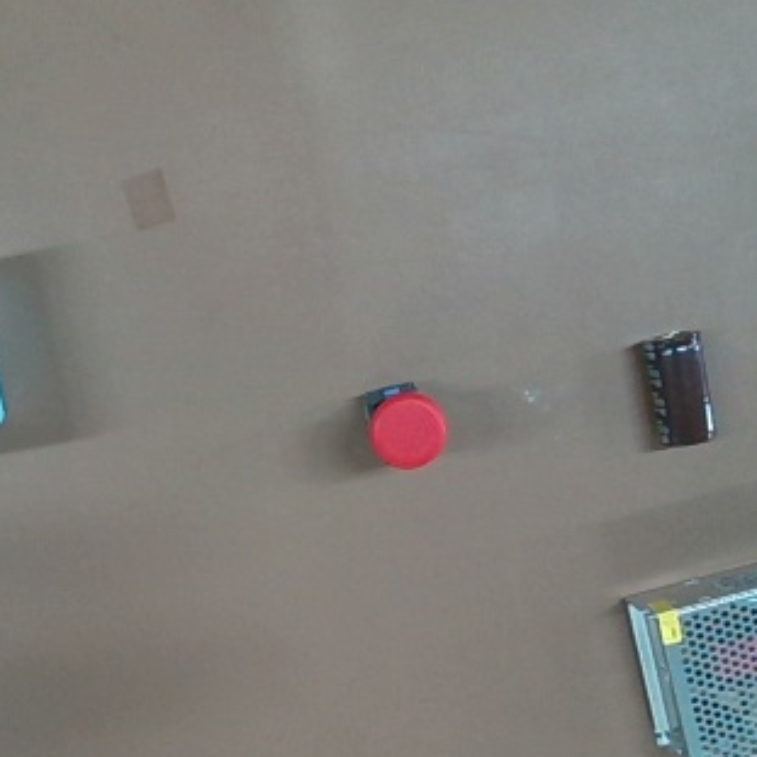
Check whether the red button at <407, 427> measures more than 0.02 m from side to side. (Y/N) Y
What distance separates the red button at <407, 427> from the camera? ~47.7 cm
